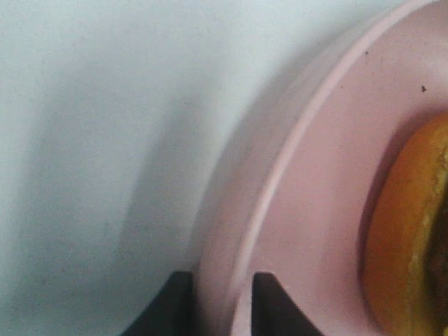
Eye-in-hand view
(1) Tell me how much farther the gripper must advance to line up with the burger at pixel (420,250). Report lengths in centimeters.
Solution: 1.2 centimeters
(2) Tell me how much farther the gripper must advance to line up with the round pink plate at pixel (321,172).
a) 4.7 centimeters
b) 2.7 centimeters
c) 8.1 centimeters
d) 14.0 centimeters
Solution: b) 2.7 centimeters
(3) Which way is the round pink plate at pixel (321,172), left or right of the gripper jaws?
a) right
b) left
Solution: a) right
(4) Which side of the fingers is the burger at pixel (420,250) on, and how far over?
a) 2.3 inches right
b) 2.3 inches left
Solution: a) 2.3 inches right
